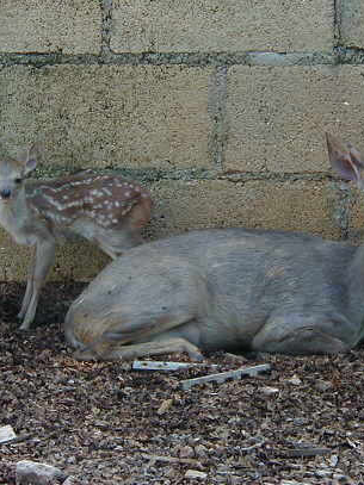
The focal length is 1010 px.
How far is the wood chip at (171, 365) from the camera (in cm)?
475.8
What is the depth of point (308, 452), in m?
3.781
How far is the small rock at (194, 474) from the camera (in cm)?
358.1
